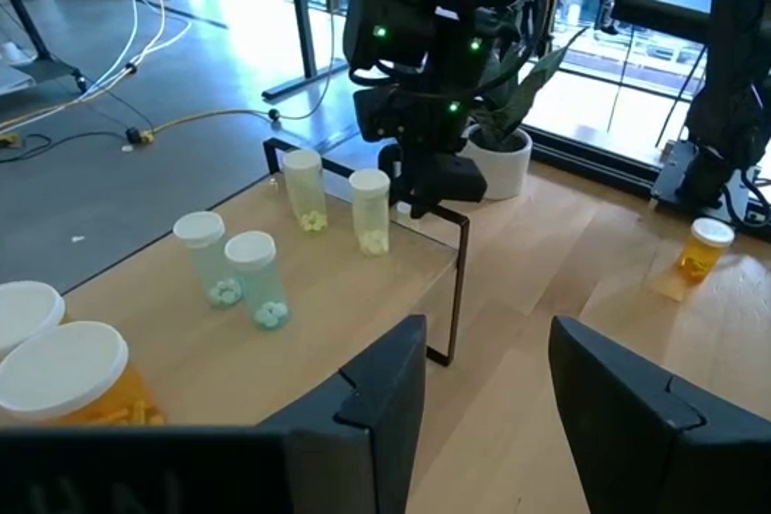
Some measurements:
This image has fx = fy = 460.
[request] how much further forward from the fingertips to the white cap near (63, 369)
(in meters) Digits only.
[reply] 0.069
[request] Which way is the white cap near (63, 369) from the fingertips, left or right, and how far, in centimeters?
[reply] left 17.2
